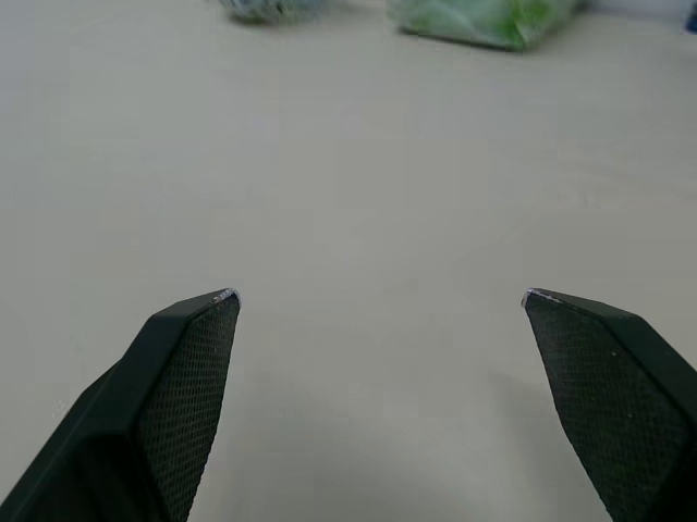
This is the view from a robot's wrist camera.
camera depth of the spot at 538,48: 37.5 cm
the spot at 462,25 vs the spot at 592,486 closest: the spot at 592,486
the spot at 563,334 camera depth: 8.6 cm
